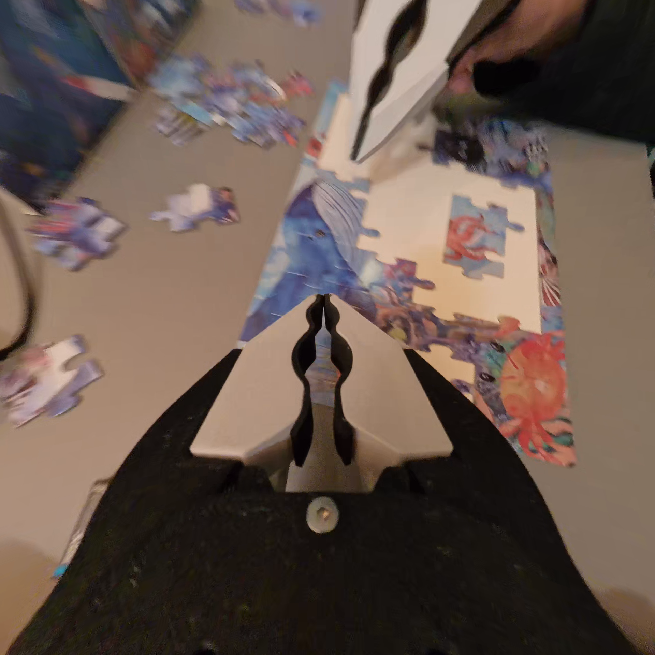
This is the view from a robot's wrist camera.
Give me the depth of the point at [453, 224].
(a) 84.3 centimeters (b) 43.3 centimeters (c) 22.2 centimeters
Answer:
c
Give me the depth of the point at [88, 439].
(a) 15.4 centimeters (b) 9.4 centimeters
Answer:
a
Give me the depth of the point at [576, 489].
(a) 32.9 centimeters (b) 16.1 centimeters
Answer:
b
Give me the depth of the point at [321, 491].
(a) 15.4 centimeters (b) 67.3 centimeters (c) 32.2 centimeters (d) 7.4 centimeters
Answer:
a
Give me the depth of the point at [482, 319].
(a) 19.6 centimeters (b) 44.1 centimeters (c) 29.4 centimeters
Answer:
a
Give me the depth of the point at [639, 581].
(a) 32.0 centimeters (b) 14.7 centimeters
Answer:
b
